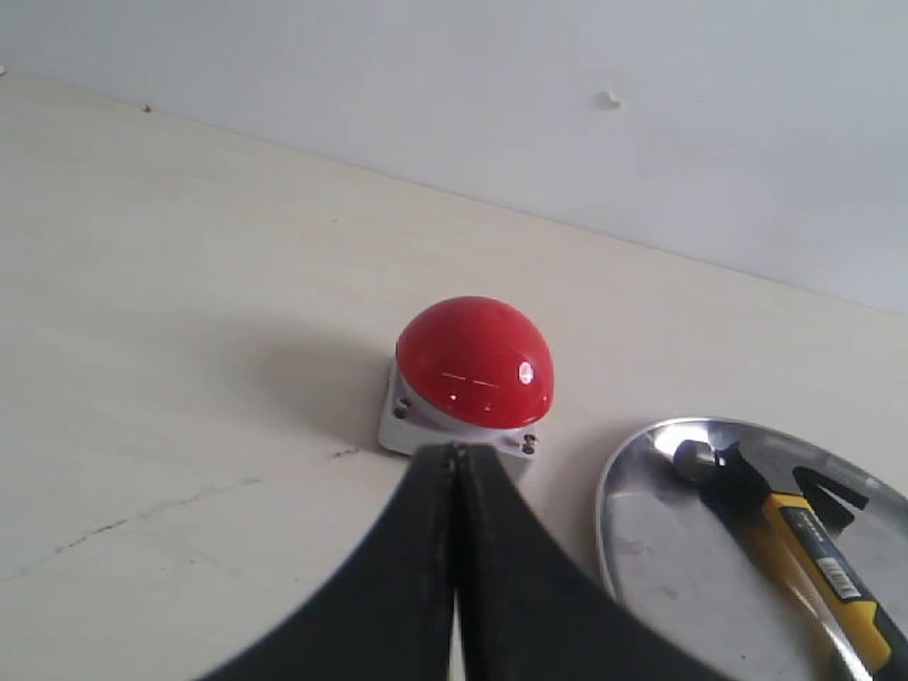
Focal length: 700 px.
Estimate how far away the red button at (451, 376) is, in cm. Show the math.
Actual size: about 8.7 cm
Endpoints: (390, 373), (553, 382)
Apparent size = sqrt((553 - 390)^2 + (382 - 373)^2) = 163 px
Depth = focal length * actual size / apparent size = 700 * 8.7 / 163 = 37.4 cm
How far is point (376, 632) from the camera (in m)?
0.065
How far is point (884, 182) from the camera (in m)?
0.656
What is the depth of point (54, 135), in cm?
55.8
